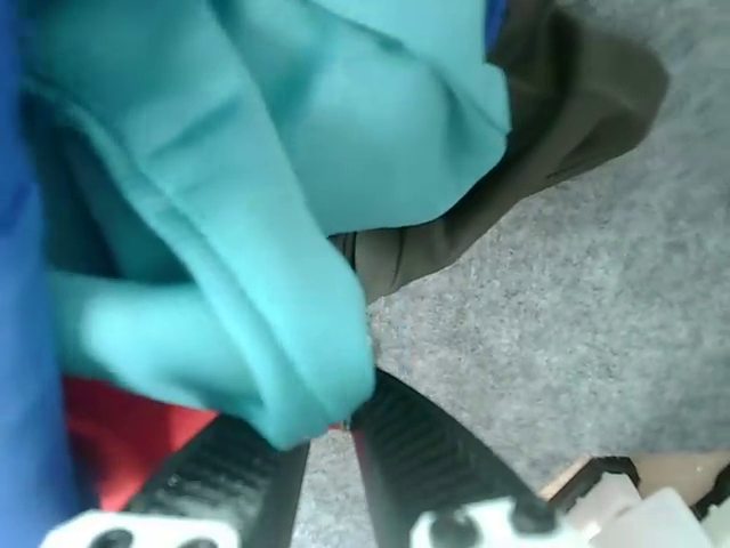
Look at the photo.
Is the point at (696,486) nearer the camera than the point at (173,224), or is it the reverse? The point at (173,224).
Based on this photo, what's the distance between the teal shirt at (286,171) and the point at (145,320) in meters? 0.029 m.
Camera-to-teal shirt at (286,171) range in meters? 0.078 m.
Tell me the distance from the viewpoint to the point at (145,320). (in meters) 0.071 m.
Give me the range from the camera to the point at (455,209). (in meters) 0.158 m.
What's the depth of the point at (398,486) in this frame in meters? 0.086 m.
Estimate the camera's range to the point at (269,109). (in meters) 0.087 m.
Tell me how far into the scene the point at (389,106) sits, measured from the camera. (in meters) 0.096 m.
